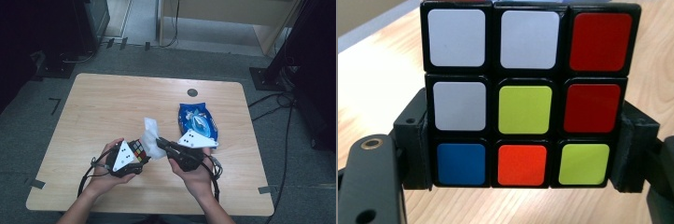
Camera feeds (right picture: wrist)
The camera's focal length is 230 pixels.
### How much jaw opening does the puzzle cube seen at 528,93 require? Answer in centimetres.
6.4cm

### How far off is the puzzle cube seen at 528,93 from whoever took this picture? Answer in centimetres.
7.5cm

